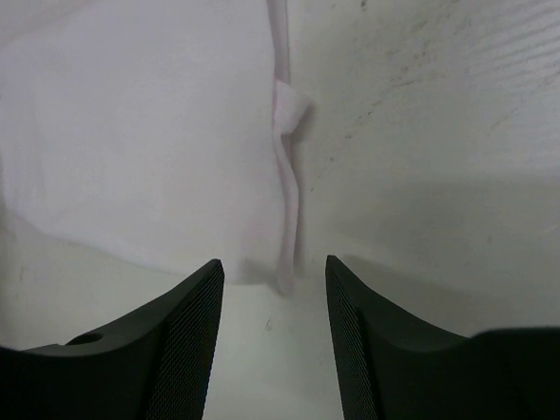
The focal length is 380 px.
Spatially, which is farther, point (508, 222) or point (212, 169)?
point (212, 169)

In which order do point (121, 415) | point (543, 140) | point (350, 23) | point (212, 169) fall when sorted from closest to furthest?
point (121, 415) < point (543, 140) < point (350, 23) < point (212, 169)

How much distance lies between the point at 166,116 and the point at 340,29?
0.383 ft

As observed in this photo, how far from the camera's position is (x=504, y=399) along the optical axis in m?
0.032

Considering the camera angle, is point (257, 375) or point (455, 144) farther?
point (257, 375)

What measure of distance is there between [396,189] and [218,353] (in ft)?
0.505

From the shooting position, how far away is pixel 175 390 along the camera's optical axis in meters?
0.086

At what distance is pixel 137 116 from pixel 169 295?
166 millimetres

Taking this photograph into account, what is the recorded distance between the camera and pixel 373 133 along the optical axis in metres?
0.145

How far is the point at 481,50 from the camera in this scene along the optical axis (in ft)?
0.388

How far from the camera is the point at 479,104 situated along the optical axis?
4.78 inches

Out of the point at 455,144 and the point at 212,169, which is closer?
the point at 455,144

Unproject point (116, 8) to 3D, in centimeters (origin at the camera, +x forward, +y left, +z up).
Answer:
(23.1, 10.0, 12.4)

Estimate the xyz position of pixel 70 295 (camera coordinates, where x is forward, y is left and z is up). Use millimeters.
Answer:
(350, 196, -80)

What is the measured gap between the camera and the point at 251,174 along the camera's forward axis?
18.7 centimetres

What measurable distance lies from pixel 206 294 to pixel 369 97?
94mm

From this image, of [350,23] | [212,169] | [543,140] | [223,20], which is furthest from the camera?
[212,169]

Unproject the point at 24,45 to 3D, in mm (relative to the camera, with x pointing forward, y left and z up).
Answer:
(317, 215, 139)

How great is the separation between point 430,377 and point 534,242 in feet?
0.317

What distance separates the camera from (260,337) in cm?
20.3

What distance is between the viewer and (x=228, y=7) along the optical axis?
17.8 cm

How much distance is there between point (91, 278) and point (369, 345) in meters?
0.305

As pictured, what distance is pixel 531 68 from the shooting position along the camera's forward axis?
0.111 meters
